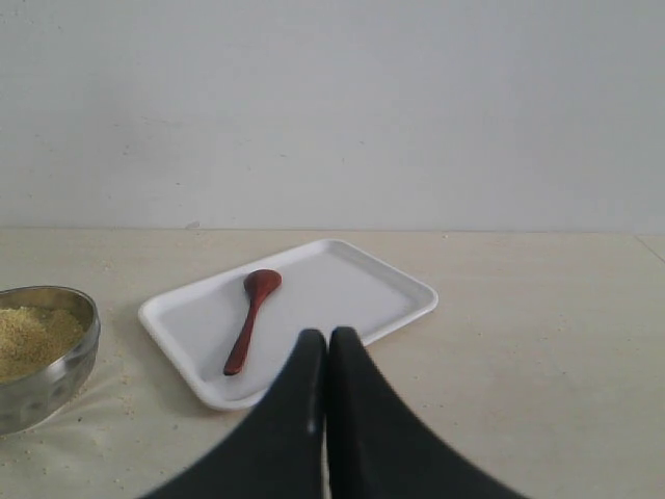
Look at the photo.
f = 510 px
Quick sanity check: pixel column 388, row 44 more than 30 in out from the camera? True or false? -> False.
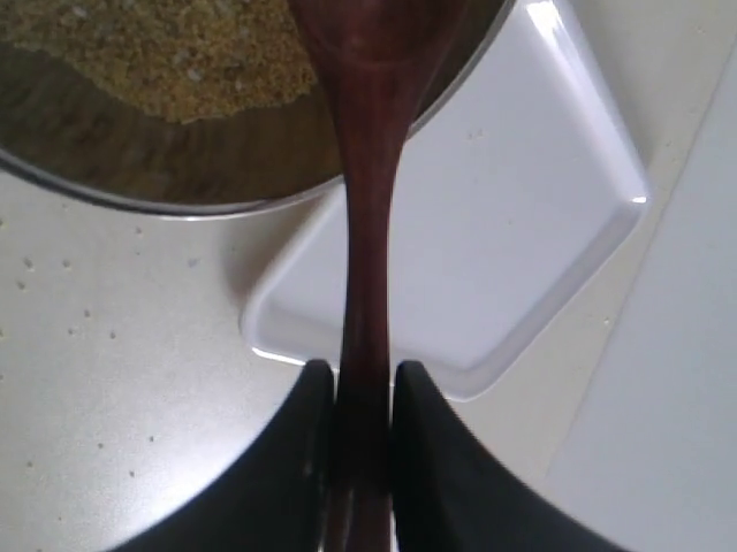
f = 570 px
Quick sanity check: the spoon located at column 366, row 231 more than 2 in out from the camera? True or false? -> True.
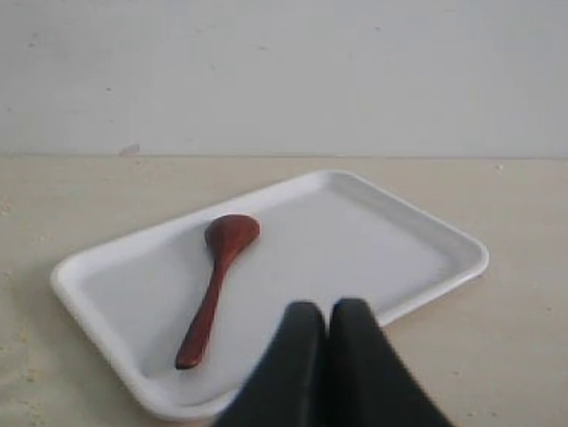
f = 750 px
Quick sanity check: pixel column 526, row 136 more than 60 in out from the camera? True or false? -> False.
